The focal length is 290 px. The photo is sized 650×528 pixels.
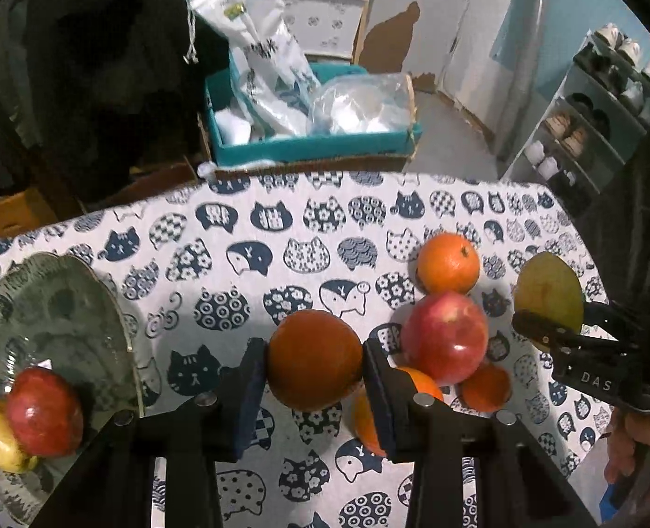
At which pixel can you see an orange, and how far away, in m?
(448, 263), 0.233 m

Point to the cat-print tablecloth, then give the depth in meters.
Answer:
(230, 237), 0.235 meters

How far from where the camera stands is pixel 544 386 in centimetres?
22.9

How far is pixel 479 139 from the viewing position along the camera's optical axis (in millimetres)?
1321

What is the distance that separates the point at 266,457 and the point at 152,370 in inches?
4.02

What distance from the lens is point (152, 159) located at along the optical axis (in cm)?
59.2

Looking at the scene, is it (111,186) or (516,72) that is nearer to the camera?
(111,186)

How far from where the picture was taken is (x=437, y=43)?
47.95 inches

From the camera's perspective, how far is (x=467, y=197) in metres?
0.33

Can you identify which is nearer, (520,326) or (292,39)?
(520,326)

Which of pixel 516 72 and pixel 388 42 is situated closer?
pixel 516 72

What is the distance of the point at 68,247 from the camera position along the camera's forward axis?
200 mm

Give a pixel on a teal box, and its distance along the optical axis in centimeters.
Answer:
(314, 144), 38.5 centimeters

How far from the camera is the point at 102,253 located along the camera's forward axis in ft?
0.69

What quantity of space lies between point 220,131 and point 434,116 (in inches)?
52.59

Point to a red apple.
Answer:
(44, 411)

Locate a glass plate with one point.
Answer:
(58, 321)

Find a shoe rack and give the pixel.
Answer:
[593,121]

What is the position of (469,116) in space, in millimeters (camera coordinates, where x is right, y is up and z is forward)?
(891, 901, 1416)

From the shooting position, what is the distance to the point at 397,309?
0.824 ft

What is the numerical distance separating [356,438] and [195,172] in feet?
1.94

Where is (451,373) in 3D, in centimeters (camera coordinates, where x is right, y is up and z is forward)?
(9.1, -7.7, 17.9)

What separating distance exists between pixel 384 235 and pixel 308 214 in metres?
0.08
